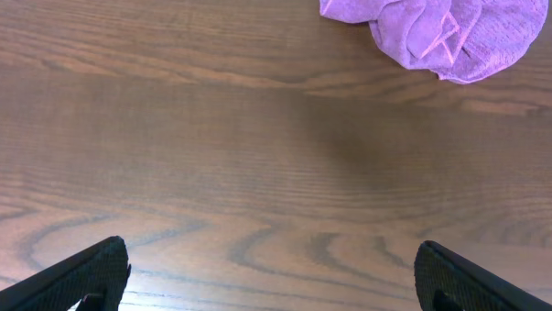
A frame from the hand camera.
Along the optical axis, the point at <253, 82> is offset behind the point at <68, 220> by 0.070 m.
